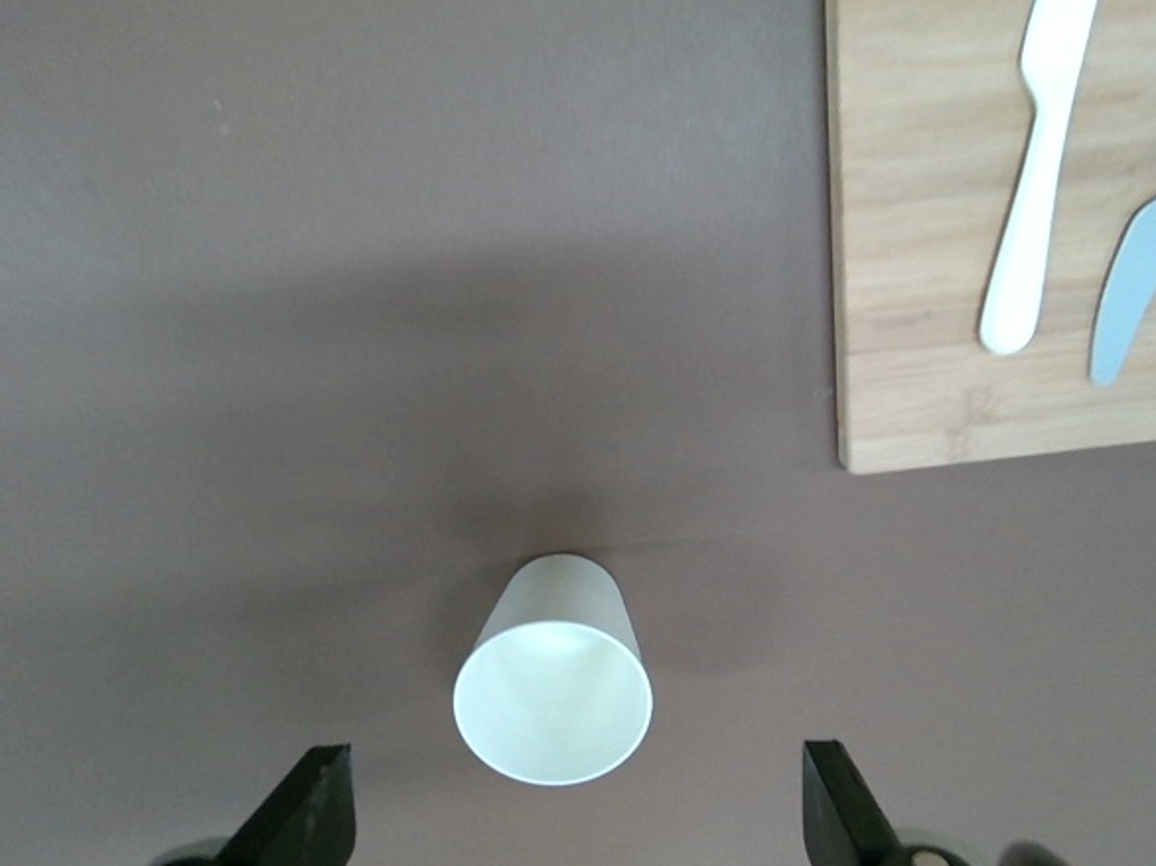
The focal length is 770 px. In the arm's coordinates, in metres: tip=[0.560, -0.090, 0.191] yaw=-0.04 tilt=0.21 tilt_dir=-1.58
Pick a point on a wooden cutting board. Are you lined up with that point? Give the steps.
Wooden cutting board: at (928, 97)
Spot straight below the gripper: (596, 471)
Gap right in the image ≈ 0.129 m
Gap up in the image ≈ 0.152 m
Image right, in the arm's axes = (cos(yaw), sin(yaw)) = (cos(-0.04), sin(-0.04)) = (0.999, -0.040)
Image up, in the arm's axes = (-sin(yaw), cos(yaw)) = (0.040, 0.999)
Move = gap right · image right + gap up · image up = 0.129 · (0.999, -0.040) + 0.152 · (0.040, 0.999) = (0.135, 0.147) m
Goal = tip + move = (0.560, -0.090) + (0.135, 0.147) = (0.695, 0.057) m
Distance to move = √(0.135² + 0.147²) = 0.200 m
Lined up (within 0.02 m)? 0.200 ≥ 0.02, so no
